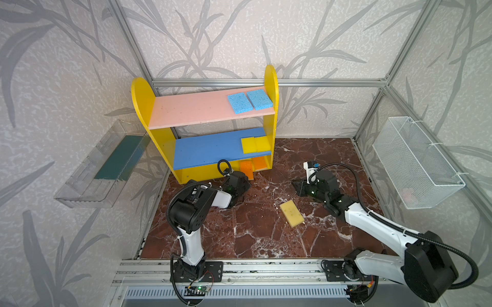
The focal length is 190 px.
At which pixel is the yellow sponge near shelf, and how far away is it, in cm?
(263, 145), 97.3 cm
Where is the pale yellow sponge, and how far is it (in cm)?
(290, 211), 89.9 cm
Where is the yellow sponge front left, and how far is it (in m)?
(249, 145), 0.969 m
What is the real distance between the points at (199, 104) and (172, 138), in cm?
33.9
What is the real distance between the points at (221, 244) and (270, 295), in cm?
27.7
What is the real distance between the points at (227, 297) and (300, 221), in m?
0.42
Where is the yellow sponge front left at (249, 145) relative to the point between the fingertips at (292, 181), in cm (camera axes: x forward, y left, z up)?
12.4, 19.8, 16.7
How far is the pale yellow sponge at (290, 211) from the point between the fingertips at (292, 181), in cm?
15.9
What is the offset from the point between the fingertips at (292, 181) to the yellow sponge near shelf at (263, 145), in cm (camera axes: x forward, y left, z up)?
12.8, 12.8, 16.9
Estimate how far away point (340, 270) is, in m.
0.75
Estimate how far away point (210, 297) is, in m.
0.70
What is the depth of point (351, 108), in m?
1.12
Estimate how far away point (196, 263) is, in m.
0.63
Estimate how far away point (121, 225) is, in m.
0.78
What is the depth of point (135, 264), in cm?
78.1
